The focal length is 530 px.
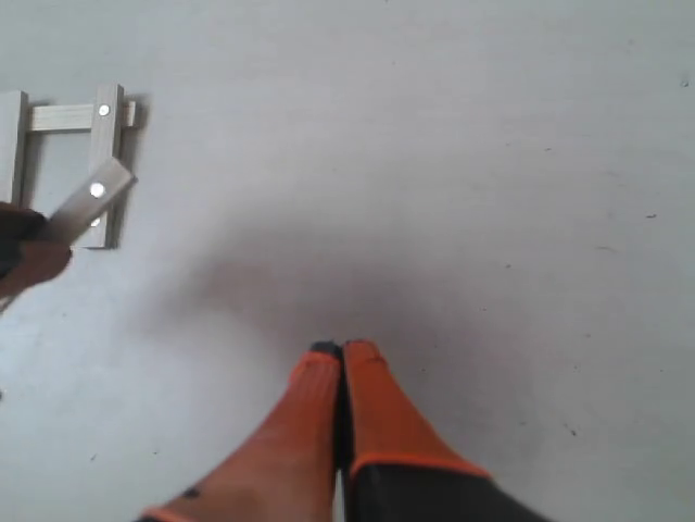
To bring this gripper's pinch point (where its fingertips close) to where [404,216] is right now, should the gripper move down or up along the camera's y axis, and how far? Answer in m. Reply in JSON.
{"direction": "up", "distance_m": 0.045}

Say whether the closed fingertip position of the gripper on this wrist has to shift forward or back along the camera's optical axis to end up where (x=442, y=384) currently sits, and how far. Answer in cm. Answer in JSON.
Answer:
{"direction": "forward", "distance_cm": 16.1}

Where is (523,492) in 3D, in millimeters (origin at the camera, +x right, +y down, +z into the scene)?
(86, 122, 261)

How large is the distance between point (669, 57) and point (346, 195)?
195 millimetres

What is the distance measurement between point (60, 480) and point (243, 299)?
149 millimetres

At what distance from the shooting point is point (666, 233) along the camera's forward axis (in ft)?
0.908

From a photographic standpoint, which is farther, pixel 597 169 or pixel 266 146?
pixel 266 146

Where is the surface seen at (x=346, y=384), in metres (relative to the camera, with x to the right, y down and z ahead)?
(0.000, 0.026, 0.096)

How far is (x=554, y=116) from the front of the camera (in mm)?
306

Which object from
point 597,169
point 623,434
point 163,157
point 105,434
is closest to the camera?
point 623,434

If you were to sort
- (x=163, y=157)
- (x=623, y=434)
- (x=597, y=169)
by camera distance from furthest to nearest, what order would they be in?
(x=163, y=157) > (x=597, y=169) > (x=623, y=434)

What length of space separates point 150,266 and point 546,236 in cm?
23.7

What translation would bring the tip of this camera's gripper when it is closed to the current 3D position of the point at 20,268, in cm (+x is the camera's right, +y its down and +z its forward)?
(-12.0, -2.1, 7.9)

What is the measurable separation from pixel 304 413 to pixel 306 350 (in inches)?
8.68

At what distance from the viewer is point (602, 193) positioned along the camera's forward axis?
0.948 feet

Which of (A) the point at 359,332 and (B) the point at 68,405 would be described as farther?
(B) the point at 68,405

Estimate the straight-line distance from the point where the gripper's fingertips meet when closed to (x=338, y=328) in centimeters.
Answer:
18.2

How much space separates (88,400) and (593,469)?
28.0 centimetres

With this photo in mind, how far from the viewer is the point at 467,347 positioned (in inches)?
11.16

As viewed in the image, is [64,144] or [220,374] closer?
[220,374]

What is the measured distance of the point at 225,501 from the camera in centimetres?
6.1

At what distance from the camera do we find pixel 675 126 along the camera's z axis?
0.949 ft

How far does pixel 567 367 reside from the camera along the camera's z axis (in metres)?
0.270

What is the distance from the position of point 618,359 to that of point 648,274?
0.151 ft

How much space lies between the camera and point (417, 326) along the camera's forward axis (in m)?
0.292

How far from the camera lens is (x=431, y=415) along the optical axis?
10.97 inches

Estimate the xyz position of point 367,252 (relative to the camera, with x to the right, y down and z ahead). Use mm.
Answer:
(12, 8, 309)
